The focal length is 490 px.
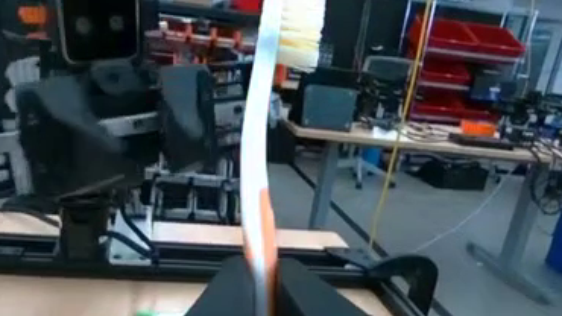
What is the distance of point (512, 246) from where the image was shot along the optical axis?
9.854 ft

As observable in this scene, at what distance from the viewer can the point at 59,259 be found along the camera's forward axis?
0.529 m

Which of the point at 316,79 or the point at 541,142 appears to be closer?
the point at 316,79

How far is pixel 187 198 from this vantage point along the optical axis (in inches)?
89.02

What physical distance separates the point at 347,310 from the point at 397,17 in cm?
541.6

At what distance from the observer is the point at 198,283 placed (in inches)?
22.44

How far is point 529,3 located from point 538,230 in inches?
115.50

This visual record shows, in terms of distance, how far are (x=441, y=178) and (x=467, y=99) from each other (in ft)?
2.372

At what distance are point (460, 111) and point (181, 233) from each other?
13.459ft

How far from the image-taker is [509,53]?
4.761 meters

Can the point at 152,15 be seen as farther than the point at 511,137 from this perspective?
No

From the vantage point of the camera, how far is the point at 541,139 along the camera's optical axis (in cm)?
295.1

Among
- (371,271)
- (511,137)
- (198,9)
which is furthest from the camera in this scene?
(511,137)

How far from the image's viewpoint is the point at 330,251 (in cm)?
68.7

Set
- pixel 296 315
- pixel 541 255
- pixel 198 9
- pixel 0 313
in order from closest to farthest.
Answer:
pixel 296 315 → pixel 0 313 → pixel 198 9 → pixel 541 255

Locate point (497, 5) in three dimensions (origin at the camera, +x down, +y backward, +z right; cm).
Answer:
(-160.9, -565.6, 226.3)

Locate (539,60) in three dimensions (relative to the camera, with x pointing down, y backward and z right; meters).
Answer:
(-1.018, -5.640, 2.698)

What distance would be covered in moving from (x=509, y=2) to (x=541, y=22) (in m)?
0.386

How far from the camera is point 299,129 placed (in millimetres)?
2243

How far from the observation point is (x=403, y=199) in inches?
161.45

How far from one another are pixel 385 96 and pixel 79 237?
2331mm

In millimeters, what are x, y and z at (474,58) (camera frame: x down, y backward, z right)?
(-880, -4717, 1706)

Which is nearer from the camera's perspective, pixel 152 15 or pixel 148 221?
pixel 152 15
